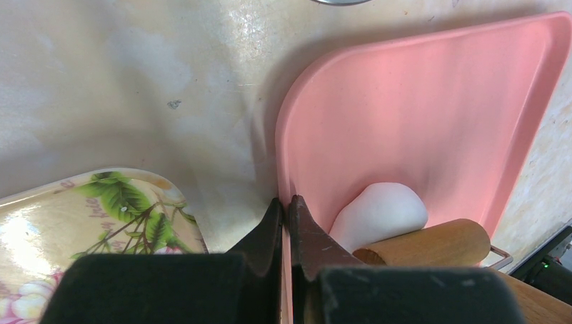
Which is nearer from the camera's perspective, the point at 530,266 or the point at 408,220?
the point at 408,220

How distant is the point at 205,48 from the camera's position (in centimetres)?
10.4

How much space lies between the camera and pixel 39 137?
9.2cm

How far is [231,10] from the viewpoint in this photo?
10.3cm

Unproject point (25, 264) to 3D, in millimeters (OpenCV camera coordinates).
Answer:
(-87, 34, 103)

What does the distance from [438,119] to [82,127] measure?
0.179 meters

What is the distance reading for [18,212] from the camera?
0.311 feet

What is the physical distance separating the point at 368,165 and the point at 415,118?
0.038 metres

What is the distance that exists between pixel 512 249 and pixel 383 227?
0.352 meters

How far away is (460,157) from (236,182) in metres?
0.168

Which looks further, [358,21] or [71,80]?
[358,21]

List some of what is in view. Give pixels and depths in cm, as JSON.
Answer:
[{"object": "pink board", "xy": [437, 114], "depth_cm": 18.1}]

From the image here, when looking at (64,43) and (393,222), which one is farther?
(393,222)

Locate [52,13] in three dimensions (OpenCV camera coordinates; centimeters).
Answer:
(-6.2, -3.9, 8.1)

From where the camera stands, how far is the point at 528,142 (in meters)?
0.249

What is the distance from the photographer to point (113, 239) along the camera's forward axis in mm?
114

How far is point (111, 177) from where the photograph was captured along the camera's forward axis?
10.3cm

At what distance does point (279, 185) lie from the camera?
140 mm
